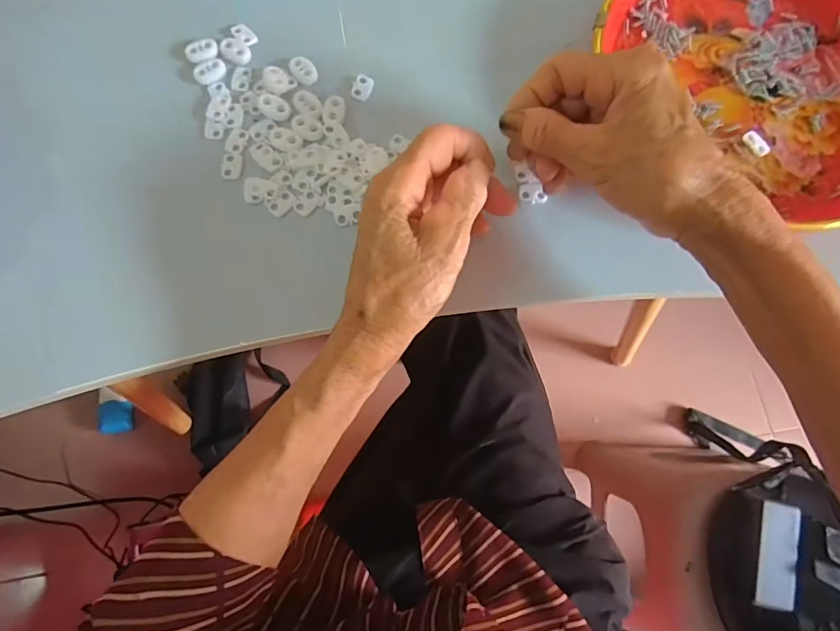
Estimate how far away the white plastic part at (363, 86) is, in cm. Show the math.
Edges: (367, 75), (357, 100)
True size: about 1.8 cm
Size in the image = sqrt((367 - 357)^2 + (100 - 75)^2) = 27 px
Focal length: about 480 px
Depth = focal length * true size / size in the image = 480 * 1.8 / 27 = 32.0 cm
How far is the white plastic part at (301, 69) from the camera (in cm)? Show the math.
Edges: (292, 58), (314, 83)
True size: about 2.3 cm
Size in the image = sqrt((314 - 292)^2 + (83 - 58)^2) = 33 px
Depth = focal length * true size / size in the image = 480 * 2.3 / 33 = 33.5 cm
